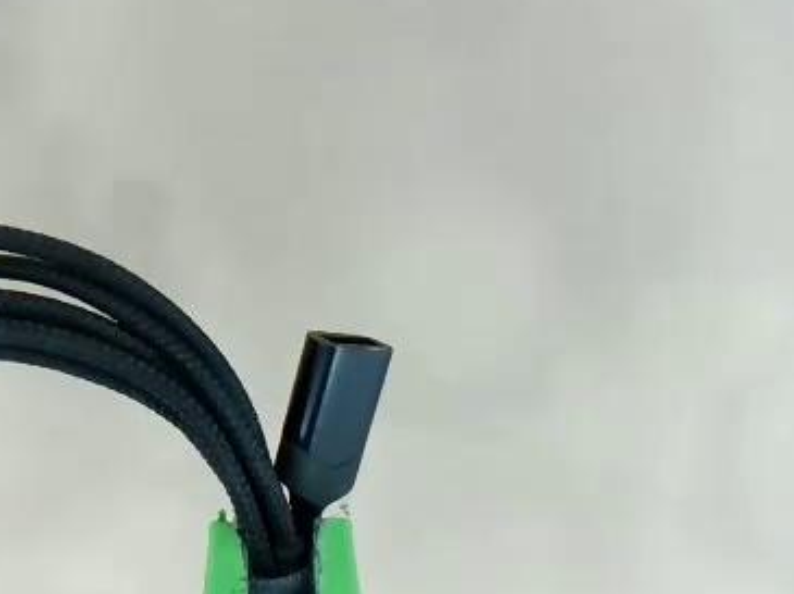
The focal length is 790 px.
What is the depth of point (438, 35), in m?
0.25
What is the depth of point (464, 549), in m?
0.31
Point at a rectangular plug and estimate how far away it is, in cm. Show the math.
Location: (333, 412)
Edges: (305, 511), (351, 336)
Apparent size = √((351 - 305)² + (511 - 336)²) = 181 px
Physical size ≈ 3.3 cm
Depth = focal length × physical size / apparent size = 790 × 3.3 / 181 = 14.4 cm
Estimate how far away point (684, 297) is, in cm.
27.4
